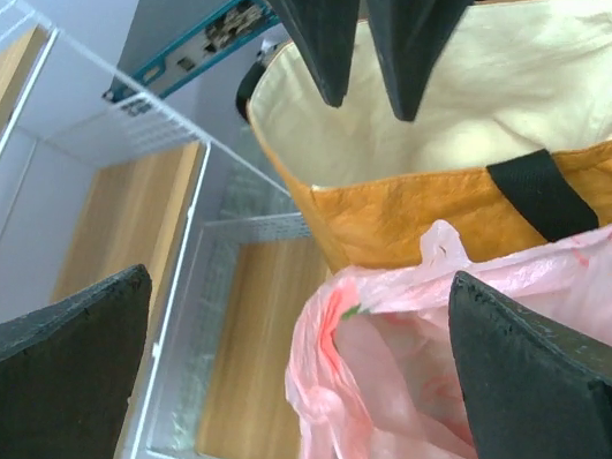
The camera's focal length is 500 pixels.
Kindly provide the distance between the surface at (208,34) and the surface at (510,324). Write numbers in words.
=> Four hundred twenty-one millimetres
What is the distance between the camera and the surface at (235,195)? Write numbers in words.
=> Eight hundred twenty-five millimetres
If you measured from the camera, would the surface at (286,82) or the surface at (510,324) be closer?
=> The surface at (510,324)
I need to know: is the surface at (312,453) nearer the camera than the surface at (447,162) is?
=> Yes
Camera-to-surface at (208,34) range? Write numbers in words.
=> Four hundred forty-nine millimetres
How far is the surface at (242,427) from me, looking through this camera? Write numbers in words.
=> Six hundred twenty-four millimetres
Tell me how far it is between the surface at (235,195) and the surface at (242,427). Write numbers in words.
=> Three hundred sixty-five millimetres
